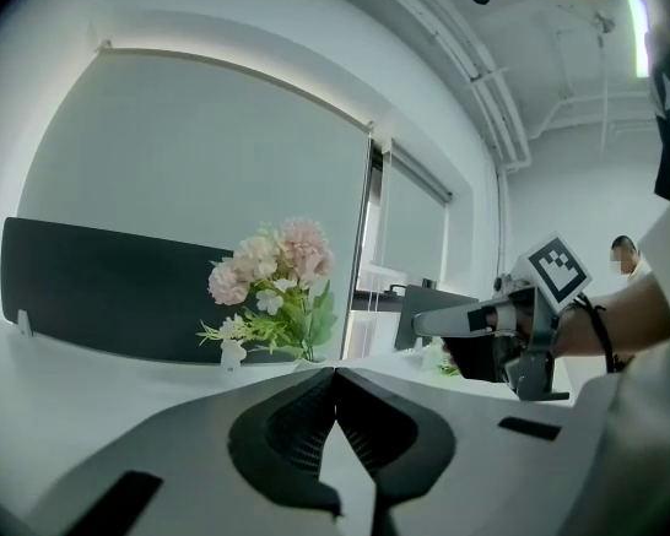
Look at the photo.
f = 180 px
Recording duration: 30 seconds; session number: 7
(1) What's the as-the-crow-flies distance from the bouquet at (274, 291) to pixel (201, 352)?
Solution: 0.29 metres
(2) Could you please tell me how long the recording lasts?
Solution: The recording lasts 30 seconds.
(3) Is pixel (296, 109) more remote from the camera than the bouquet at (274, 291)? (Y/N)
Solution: Y
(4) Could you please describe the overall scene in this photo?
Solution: The photo shows a bright room with white walls, a large window covered by a pale blind, and pipes along the ceiling. Pink and white flowers with green leaves stand near a dark panel on a white surface. On the right, a person's arm is next to a gripper device carrying a black-and-white marker, and another person is visible in the background.
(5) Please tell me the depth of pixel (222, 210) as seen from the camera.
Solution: 0.46 metres
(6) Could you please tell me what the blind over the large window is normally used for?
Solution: It is normally used to block or soften the light coming through a window.
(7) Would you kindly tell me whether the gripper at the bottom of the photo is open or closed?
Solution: The gripper looks closed, with its jaws meeting at one point.
